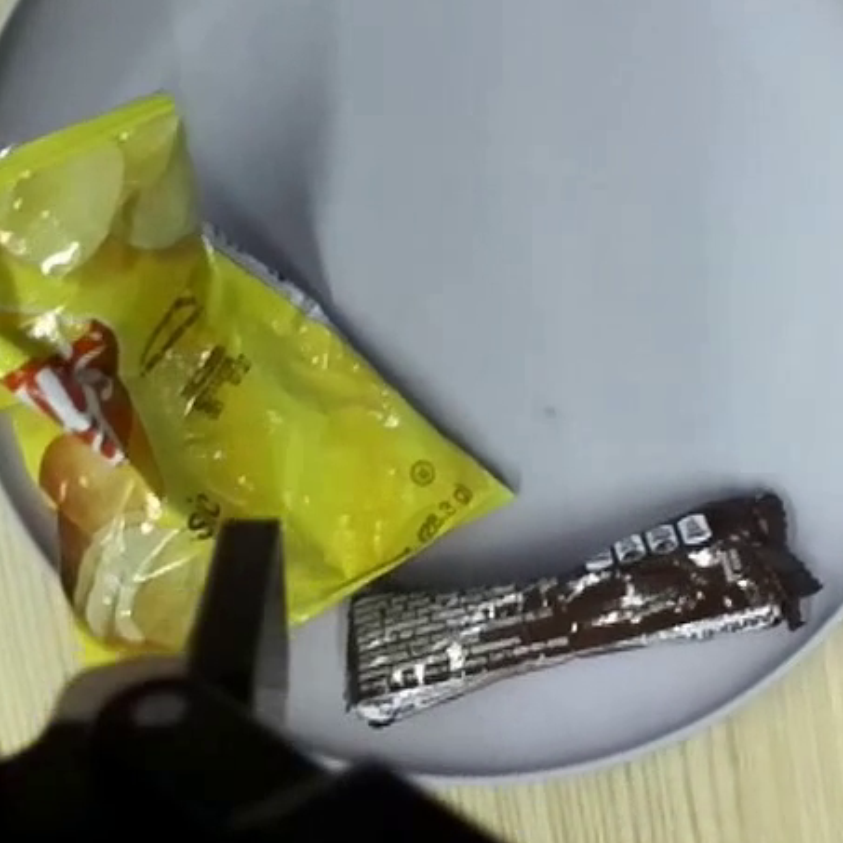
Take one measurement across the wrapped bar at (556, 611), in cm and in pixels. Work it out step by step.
True span ≈ 12.3 cm
Endpoints: (348, 662), (793, 555)
Span in pixels = √((793 − 348)² + (662 − 555)²) = 458 px
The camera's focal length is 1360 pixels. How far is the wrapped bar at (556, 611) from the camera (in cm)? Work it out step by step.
Depth = focal length × true span / span in pixels = 1360 × 12.3 / 458 = 36.5 cm
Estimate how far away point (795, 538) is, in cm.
35.5
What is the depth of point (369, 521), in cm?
35.6
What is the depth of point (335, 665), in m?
0.386
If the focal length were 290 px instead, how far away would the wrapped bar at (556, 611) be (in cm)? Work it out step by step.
Depth = focal length × true span / span in pixels = 290 × 12.3 / 458 = 7.8 cm
